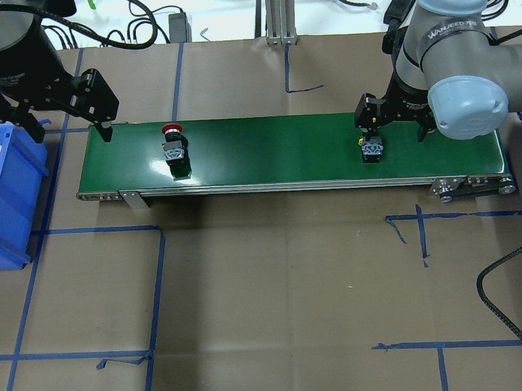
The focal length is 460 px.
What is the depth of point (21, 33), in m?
0.439
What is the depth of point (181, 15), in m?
1.223
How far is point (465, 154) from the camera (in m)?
0.841
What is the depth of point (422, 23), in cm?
54.3
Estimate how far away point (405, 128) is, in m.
0.872
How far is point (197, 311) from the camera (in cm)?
82.5
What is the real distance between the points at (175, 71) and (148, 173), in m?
0.315
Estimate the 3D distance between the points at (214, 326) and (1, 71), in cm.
50.6
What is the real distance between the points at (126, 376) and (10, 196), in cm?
39.3
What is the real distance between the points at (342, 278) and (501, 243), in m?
0.298
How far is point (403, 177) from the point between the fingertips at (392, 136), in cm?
7.8
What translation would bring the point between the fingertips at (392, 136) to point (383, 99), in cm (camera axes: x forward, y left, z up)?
-9.0, 3.6, 4.0
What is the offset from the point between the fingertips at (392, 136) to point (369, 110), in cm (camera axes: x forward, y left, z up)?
-8.7, 5.8, 2.3
